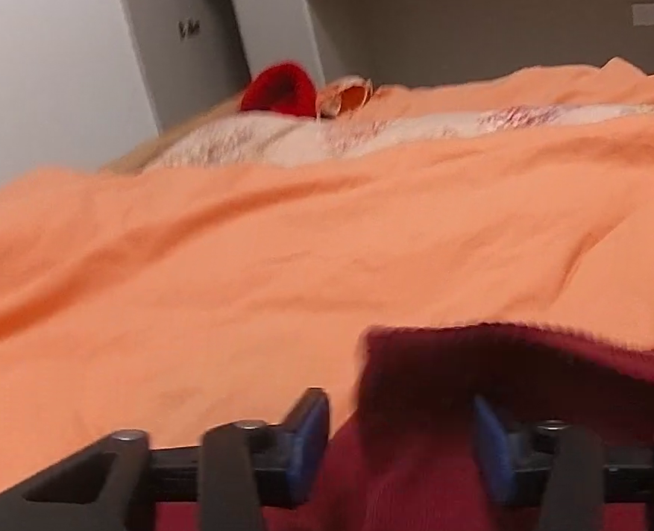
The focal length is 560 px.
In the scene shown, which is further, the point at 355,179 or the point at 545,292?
the point at 355,179

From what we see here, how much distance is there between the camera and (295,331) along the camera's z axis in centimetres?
34.2

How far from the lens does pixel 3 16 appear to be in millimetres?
1411

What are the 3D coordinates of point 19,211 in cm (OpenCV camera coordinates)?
(-33.6, -5.7, 53.8)

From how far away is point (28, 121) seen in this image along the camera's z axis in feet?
5.118

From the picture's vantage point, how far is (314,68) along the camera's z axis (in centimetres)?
190.9

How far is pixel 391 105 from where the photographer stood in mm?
1169

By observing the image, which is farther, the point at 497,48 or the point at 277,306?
the point at 497,48

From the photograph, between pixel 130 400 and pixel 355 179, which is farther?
pixel 355 179

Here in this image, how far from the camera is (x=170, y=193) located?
0.571 meters

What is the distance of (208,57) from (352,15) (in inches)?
24.52

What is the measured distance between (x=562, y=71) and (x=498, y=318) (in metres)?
0.971

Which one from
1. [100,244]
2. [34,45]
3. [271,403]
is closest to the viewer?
[271,403]

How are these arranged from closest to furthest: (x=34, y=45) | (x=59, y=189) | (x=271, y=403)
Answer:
(x=271, y=403), (x=59, y=189), (x=34, y=45)

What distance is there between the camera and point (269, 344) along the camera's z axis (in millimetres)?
332

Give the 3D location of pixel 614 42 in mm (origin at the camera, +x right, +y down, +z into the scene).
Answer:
(1130, -910, 1908)

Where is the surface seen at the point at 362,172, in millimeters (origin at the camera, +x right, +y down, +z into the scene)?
(31, -85, 507)

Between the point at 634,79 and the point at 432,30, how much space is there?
1.399 metres

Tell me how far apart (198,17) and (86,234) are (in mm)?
1935

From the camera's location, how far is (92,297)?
438 mm

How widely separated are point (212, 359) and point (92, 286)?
0.177m

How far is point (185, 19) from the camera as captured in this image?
2080 mm

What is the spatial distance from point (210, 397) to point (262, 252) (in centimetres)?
16.2
